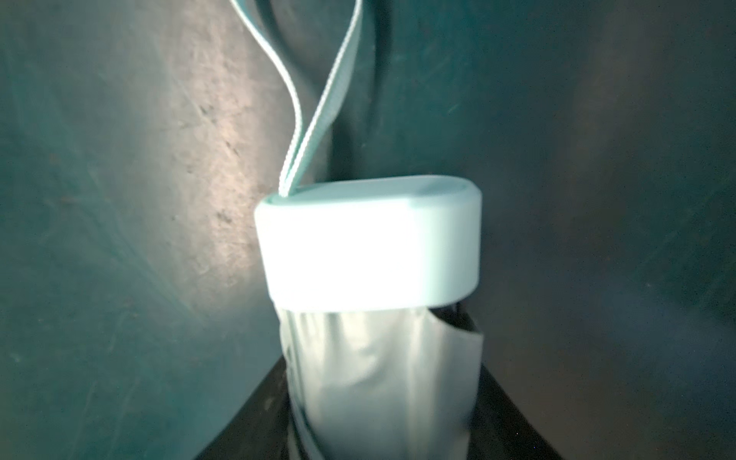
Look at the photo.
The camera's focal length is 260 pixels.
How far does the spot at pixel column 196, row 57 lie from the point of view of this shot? 7.5 centimetres
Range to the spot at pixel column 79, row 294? 9.2 centimetres
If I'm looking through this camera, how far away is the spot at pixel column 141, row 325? 9.7 centimetres
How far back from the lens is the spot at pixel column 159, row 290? 9.3 centimetres
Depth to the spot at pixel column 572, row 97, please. 8.3 centimetres
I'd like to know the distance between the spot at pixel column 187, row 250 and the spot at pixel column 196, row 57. 5.8 centimetres
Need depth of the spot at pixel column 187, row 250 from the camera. 9.0 centimetres
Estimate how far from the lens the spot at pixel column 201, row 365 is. 10.2 centimetres
